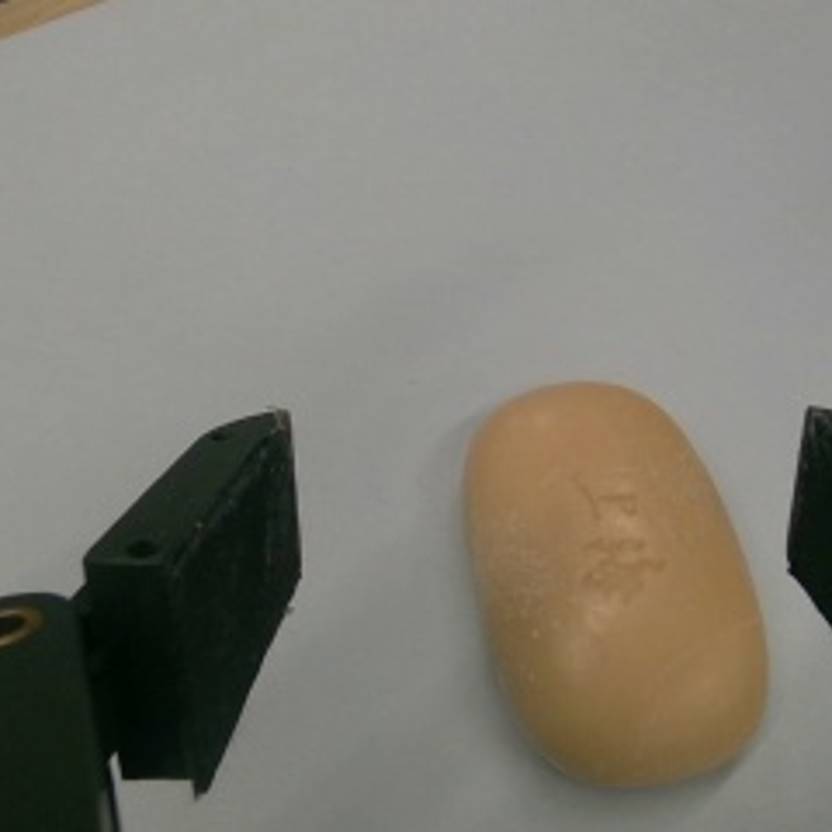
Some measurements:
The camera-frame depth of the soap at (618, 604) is 15 centimetres.
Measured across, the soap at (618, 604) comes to 6 centimetres.
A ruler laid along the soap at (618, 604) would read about 9 centimetres.
